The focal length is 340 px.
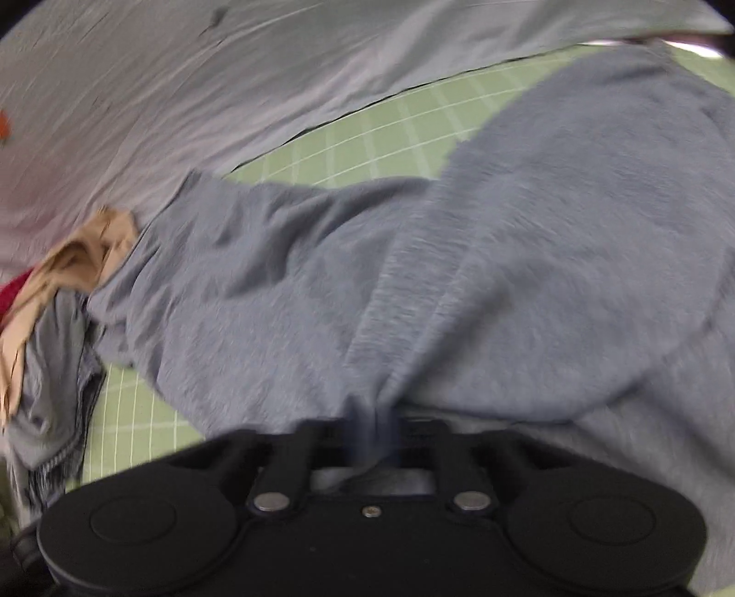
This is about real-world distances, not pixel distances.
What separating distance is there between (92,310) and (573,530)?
526 millimetres

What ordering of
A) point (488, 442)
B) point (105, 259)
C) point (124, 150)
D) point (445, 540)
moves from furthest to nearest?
point (105, 259) > point (124, 150) > point (488, 442) > point (445, 540)

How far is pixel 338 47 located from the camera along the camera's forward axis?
0.270 metres

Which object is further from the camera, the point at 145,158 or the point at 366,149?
the point at 145,158

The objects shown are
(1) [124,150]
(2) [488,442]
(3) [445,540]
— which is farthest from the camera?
(1) [124,150]

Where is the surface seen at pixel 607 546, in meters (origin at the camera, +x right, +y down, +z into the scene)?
(0.038, 0.037, 0.036)

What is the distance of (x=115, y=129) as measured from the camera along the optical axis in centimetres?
30.5

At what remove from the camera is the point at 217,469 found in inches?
2.53

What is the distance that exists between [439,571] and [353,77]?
397 mm

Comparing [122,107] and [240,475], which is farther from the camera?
[122,107]

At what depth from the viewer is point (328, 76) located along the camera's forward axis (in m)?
0.299

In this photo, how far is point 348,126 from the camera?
32.9cm

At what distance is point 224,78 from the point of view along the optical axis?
28.2 cm

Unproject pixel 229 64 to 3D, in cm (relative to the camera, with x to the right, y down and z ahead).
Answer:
(-15.6, -27.1, 26.6)

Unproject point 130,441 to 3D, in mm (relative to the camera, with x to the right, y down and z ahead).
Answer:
(-260, 132, 277)

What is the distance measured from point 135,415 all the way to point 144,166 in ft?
1.103

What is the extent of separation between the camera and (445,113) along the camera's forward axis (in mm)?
286

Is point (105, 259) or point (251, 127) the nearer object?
point (251, 127)

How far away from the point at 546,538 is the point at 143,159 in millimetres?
540

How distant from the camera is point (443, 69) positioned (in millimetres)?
289

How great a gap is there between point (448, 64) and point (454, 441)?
36.6 centimetres

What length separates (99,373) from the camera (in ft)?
1.074

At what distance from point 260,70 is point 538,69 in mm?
302
